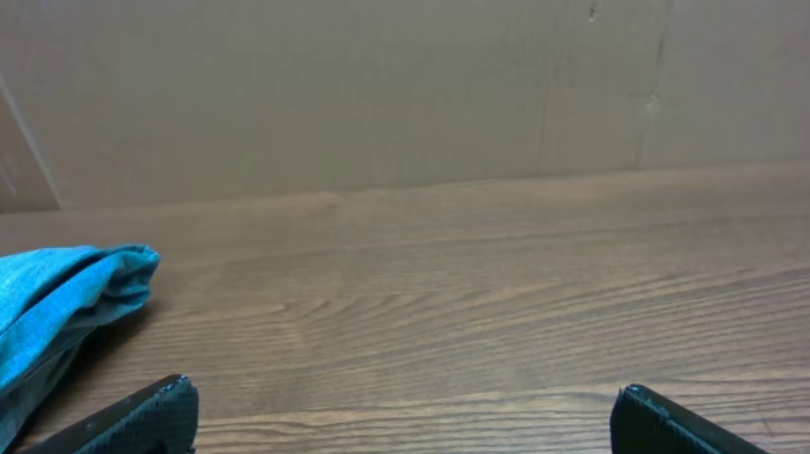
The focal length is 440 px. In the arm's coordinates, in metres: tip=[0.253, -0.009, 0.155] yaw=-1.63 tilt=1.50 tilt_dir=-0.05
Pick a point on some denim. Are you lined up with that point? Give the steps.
Denim: at (49, 292)
Spot straight below the gripper: below the image
Gap right in the image ≈ -0.246 m
Gap up in the image ≈ 0.172 m
Image right, in the arm's axes = (cos(yaw), sin(yaw)) = (cos(-1.63), sin(-1.63)) = (-0.059, -0.998)
Image up, in the arm's axes = (-sin(yaw), cos(yaw)) = (0.998, -0.059)
Move = gap right × image right + gap up × image up = -0.246 × (-0.059, -0.998) + 0.172 × (0.998, -0.059) = (0.186, 0.235) m
New position = tip + move = (0.253, -0.009) + (0.186, 0.235) = (0.439, 0.226) m
Length of the move = √(0.186² + 0.235²) = 0.300 m
Lined up (within 0.02 m)? 0.300 ≥ 0.02, so no
